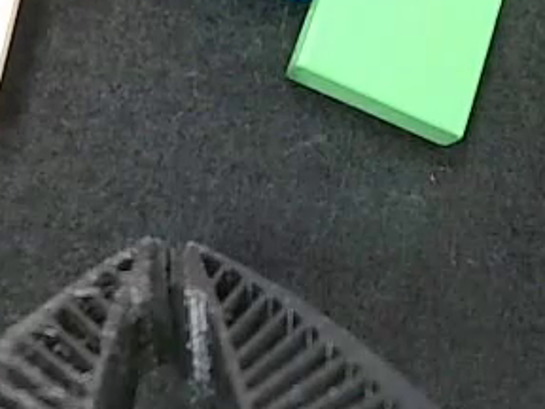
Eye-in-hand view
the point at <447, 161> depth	0.171 metres
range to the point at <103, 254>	0.149 metres
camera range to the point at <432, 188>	0.169 metres
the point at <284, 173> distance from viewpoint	0.161 metres
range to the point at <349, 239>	0.163 metres
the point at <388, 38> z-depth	0.165 metres
